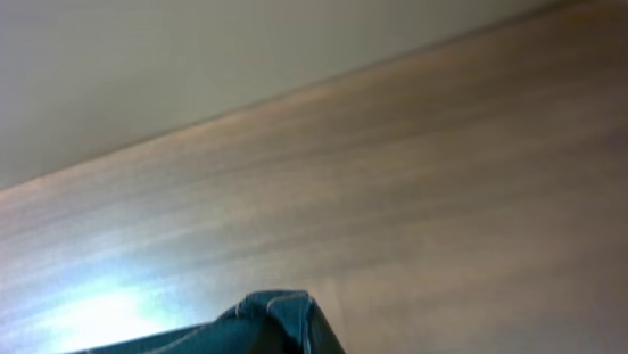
1. Can you tell how far the spot at pixel column 160, row 77 is from the camera?
[a] 48cm
[b] 68cm
[c] 95cm
[d] 34cm
[a] 48cm
2. Can you tell how far the spot at pixel column 472, row 18 is from the camera?
[a] 37cm
[b] 54cm
[b] 54cm
3. Can you tell how far the spot at pixel column 469, row 23 is from the camera?
[a] 9cm
[b] 29cm
[c] 16cm
[d] 55cm
[d] 55cm
4. Can you tell how far the spot at pixel column 424, row 59 is from the camera?
[a] 117cm
[b] 496cm
[c] 57cm
[d] 241cm
[c] 57cm
5. Can you tell how far the spot at pixel column 153, row 239 is from the camera?
[a] 31cm
[b] 52cm
[c] 89cm
[d] 18cm
[b] 52cm
6. Can you tell how far the spot at pixel column 401, row 351 is from the camera?
[a] 42cm
[b] 65cm
[a] 42cm
7. How much distance separates the camera from the spot at pixel column 113, row 57?
[a] 43cm
[b] 61cm
[a] 43cm
8. Tell me the distance between the spot at pixel column 153, row 239 and the spot at pixel column 401, row 351.
[a] 36cm
[b] 20cm
[a] 36cm
